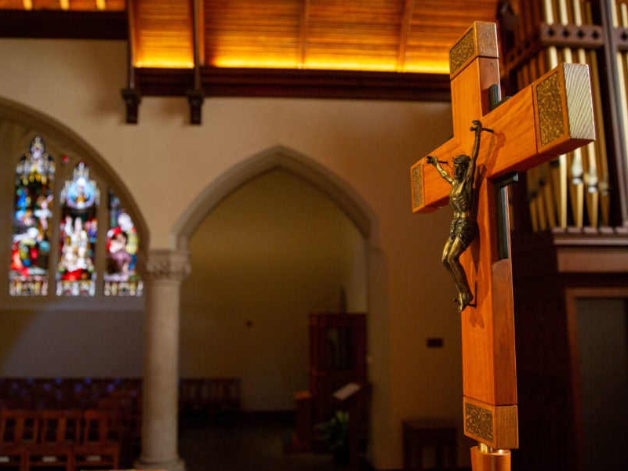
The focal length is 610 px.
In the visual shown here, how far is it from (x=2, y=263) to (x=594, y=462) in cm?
990

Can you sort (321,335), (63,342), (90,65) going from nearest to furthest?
1. (90,65)
2. (321,335)
3. (63,342)

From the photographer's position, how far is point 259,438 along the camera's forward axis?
912cm

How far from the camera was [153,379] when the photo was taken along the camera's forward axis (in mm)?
6479

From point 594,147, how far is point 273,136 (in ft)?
10.9

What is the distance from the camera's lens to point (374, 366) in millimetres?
6890

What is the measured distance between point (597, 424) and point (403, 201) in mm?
3148

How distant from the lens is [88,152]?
657 centimetres

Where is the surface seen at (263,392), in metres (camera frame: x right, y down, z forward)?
(-0.89, 2.78, 10.77)

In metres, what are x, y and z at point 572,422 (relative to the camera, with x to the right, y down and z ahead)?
(1.88, 1.36, 4.54)

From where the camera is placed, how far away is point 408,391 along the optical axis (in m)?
6.70

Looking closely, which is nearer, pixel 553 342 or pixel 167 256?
pixel 553 342

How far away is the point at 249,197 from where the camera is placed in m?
11.2

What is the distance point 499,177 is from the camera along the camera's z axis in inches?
82.1

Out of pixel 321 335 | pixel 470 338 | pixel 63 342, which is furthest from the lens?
pixel 63 342

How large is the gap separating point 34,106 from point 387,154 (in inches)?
155

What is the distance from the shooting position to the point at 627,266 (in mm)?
4594

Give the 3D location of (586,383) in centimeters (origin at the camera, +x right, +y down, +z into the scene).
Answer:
(201, 110, 463)

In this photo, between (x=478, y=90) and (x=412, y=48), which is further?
(x=412, y=48)

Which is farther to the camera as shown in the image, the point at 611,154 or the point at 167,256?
the point at 167,256

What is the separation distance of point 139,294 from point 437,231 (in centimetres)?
614

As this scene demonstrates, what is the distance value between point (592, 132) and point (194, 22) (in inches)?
203

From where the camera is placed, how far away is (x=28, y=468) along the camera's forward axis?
6.17 meters
